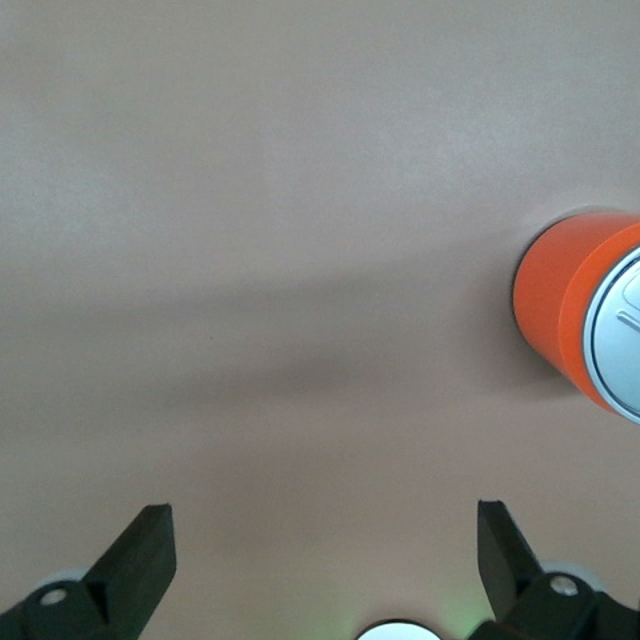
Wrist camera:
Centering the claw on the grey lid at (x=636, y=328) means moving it 22.7cm to the right and 2.7cm up.
